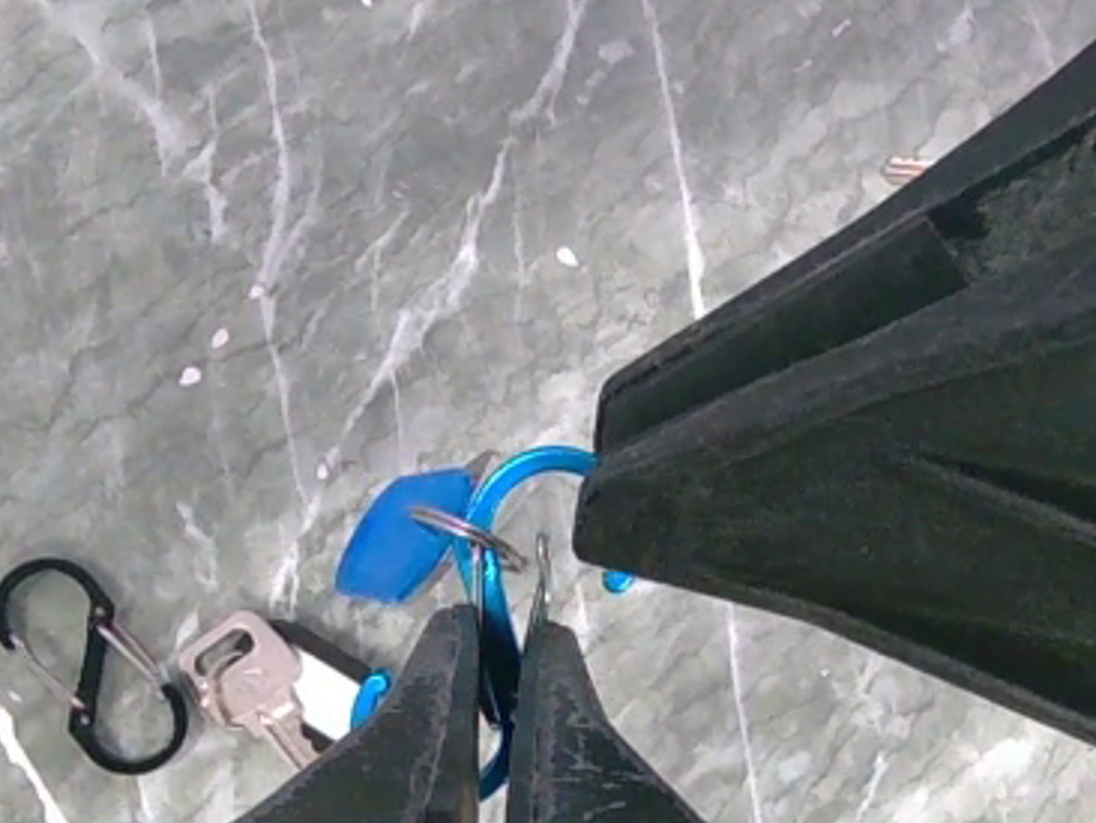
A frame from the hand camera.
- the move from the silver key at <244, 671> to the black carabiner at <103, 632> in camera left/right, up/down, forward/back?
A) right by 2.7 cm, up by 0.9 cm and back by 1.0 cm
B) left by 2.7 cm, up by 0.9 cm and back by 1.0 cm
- B) left by 2.7 cm, up by 0.9 cm and back by 1.0 cm
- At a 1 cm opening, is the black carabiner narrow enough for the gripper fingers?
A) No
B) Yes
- A) No
